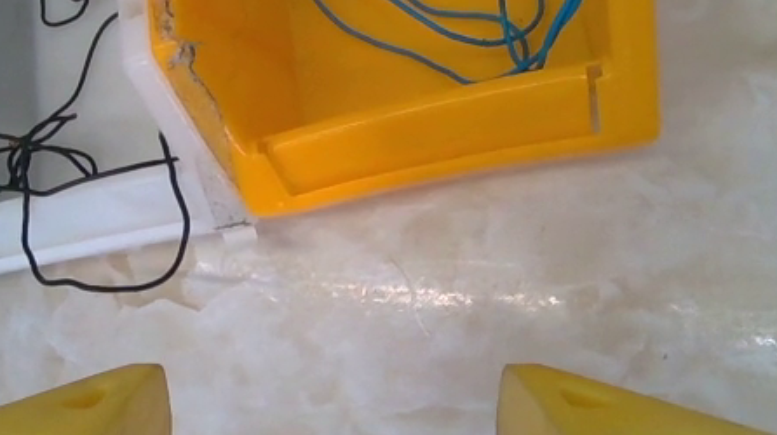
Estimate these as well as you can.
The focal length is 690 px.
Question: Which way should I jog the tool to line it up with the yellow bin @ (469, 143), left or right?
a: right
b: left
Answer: a

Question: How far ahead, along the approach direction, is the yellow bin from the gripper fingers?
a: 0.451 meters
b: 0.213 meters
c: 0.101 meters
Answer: c

